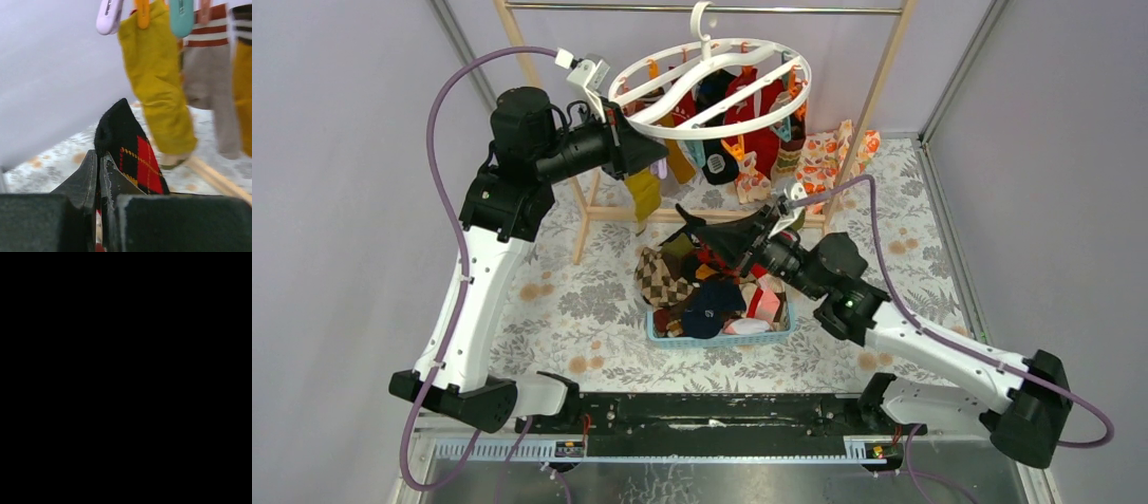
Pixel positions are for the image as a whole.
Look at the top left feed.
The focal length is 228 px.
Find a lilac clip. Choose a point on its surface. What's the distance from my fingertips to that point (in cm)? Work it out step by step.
Where the fingertips would meet: at (99, 156), depth ~ 14.9 cm
Lilac clip: at (109, 12), depth ~ 17.5 cm
Forward = object depth - fingertip depth = 17.5 - 14.9 = 2.6 cm
Right of the fingertips ~ 0.8 cm
Down from the fingertips ~ -10.8 cm
Straight-line distance = sqrt(forward**2 + right**2 + down**2) = sqrt(2.6**2 + 0.8**2 + (-10.8)**2) = 11.1 cm
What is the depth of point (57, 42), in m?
0.677
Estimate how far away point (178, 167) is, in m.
0.568
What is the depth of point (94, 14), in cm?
69.1
